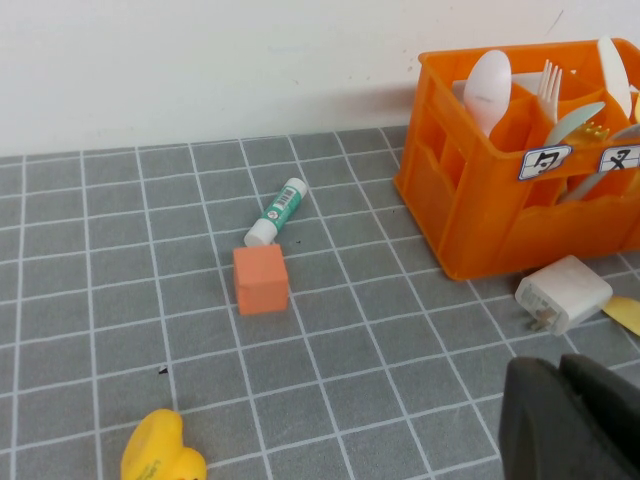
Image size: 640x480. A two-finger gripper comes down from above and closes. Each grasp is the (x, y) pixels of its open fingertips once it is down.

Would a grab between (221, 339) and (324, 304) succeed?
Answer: No

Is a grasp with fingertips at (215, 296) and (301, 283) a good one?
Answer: Yes

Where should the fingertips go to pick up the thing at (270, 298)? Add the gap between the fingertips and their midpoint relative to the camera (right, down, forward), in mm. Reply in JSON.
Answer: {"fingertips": [[220, 291], [297, 285]], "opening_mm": 59, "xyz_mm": [-44, 30, 467]}

